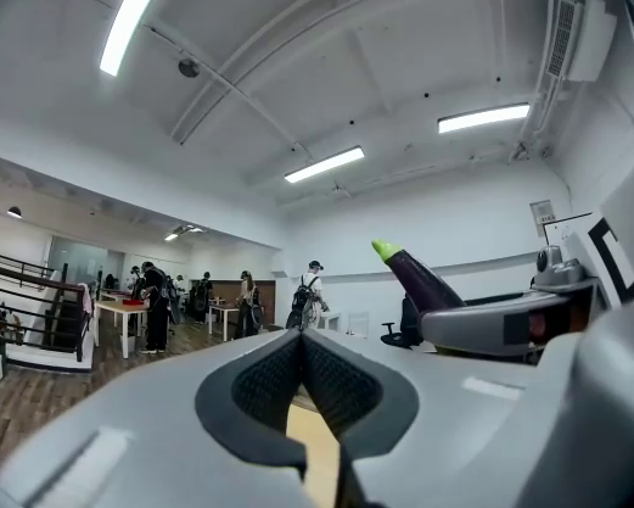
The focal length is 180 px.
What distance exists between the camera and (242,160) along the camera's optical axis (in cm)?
318.9

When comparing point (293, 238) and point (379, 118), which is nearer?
point (379, 118)

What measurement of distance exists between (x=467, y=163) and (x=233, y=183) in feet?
15.50

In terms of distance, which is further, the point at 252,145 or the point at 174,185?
the point at 252,145

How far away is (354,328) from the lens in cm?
319.2

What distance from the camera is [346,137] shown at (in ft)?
8.85

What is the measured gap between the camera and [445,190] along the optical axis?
3.04 meters

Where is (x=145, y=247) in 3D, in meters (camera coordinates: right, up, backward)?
(-5.734, 0.118, -4.725)

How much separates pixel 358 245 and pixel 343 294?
107.5 centimetres

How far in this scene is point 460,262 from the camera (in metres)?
2.85

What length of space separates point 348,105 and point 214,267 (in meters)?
6.31

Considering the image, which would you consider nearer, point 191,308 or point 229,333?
point 229,333

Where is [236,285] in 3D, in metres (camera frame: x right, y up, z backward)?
(-2.586, -1.053, -5.606)

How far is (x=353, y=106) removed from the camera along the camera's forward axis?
7.073 ft

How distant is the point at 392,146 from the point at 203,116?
3104mm

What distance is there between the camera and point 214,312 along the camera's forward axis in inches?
224.15

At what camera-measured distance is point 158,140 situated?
2040 mm

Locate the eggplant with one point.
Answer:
[422, 279]
